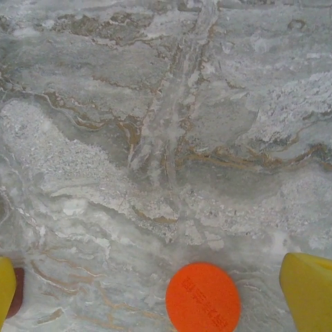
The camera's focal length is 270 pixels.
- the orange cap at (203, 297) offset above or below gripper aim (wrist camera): 90 mm down
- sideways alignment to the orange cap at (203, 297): 40 mm right
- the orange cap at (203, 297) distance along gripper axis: 60 mm
